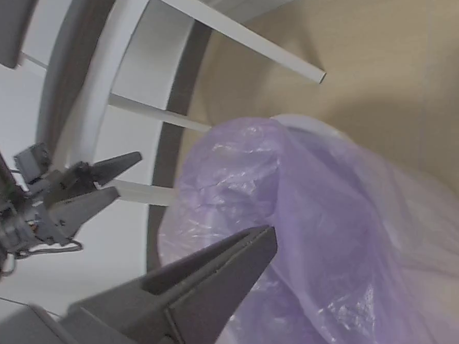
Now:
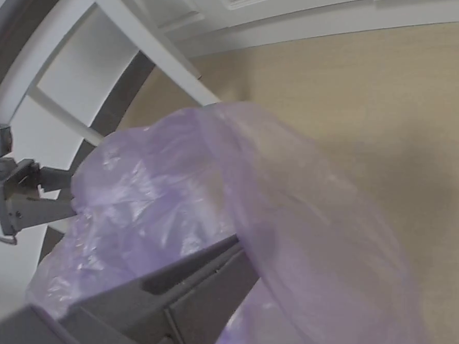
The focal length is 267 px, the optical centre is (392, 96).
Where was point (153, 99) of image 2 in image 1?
[218, 66]
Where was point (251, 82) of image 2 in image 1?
[309, 30]
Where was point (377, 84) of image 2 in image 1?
[433, 9]
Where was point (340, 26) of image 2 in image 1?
out of view
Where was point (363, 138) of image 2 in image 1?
[430, 61]
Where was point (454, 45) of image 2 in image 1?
out of view
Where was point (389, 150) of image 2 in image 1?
[457, 68]
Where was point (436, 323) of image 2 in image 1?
out of view
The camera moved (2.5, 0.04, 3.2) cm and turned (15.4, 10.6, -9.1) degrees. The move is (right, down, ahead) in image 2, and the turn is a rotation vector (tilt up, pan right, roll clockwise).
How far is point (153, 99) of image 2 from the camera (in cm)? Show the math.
Match in image 1: (218, 66)
Lens distortion: too large to triangulate
Depth by eye ≈ 70.9 cm
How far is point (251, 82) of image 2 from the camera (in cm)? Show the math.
Match in image 1: (309, 30)
Lens distortion: too large to triangulate
Depth by eye ≈ 58.2 cm
